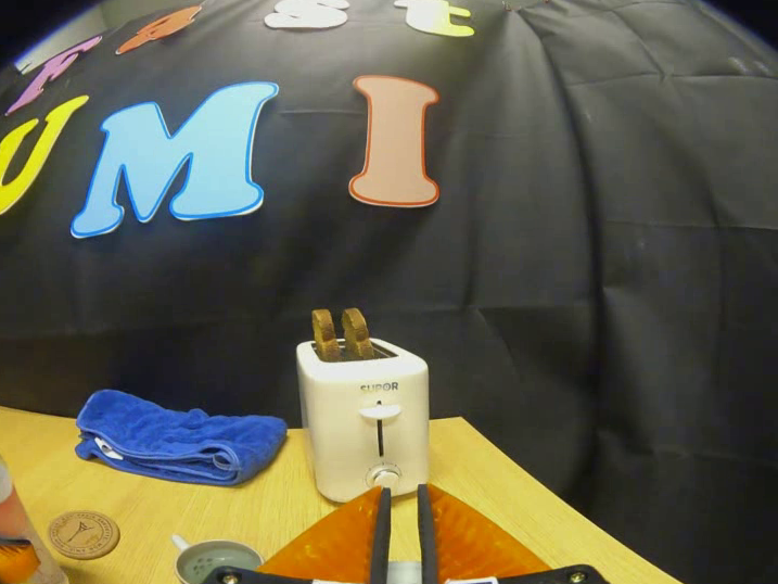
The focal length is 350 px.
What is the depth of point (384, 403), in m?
0.32
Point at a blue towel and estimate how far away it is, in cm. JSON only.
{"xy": [193, 446], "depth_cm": 36.7}
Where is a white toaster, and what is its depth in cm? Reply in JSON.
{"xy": [361, 394], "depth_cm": 30.9}
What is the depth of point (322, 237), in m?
0.51
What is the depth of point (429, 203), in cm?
56.5
